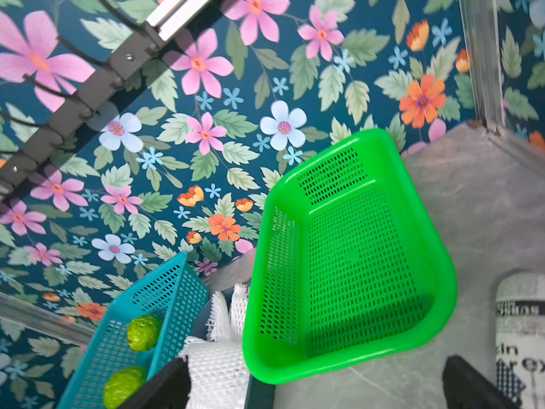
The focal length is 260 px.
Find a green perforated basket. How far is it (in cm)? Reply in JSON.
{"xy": [352, 290], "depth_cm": 40.0}
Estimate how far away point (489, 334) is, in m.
0.281
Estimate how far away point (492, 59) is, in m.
0.408
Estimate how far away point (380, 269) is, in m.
0.400
